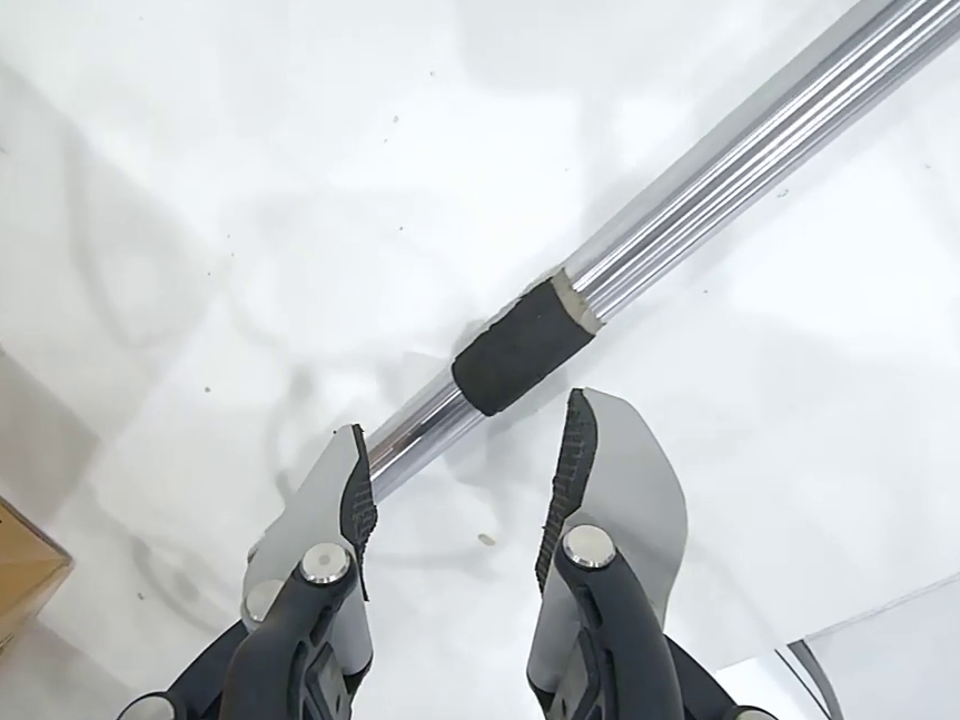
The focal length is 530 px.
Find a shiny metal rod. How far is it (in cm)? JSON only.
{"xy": [734, 153], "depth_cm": 10.8}
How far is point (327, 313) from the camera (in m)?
0.15
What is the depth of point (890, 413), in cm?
13.0
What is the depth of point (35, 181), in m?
0.15
